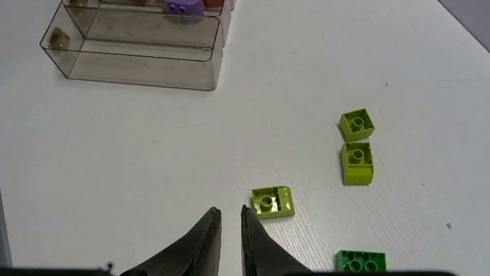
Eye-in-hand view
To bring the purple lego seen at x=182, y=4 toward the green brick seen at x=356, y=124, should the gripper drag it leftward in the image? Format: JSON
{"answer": "no"}
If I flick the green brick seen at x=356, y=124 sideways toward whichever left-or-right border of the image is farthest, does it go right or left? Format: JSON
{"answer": "left"}
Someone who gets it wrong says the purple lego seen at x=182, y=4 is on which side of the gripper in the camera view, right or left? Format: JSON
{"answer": "right"}
